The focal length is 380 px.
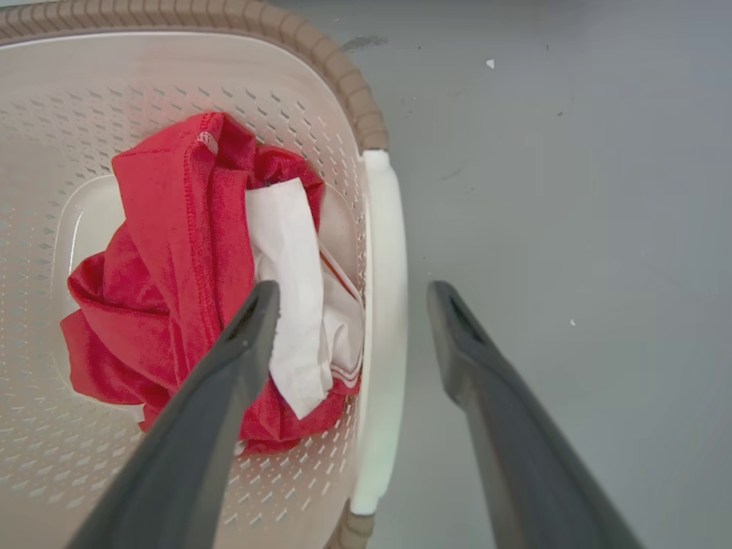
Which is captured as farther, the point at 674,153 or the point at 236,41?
the point at 674,153

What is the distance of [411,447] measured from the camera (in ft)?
0.909

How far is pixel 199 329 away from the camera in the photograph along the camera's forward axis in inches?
8.58

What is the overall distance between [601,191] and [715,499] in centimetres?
22.5

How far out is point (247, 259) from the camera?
0.735ft

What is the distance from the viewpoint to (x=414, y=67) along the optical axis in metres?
0.285

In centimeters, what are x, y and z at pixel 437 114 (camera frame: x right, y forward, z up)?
(5.3, 28.4, 12.0)

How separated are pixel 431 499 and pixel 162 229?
26.1 cm

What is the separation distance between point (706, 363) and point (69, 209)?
49.8cm

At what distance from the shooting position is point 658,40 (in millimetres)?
270

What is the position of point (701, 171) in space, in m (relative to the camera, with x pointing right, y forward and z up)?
(0.234, 0.266, 0.072)

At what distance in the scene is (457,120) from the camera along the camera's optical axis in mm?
282

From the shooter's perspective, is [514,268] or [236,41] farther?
[514,268]

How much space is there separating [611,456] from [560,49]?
0.958 feet

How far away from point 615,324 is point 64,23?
0.364 metres

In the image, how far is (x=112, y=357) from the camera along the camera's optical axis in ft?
0.807

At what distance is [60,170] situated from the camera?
275 millimetres

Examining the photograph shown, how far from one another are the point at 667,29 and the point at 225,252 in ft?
1.134

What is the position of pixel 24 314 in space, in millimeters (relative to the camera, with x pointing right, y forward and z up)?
(-259, 266, -30)

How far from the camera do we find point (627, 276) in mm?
270
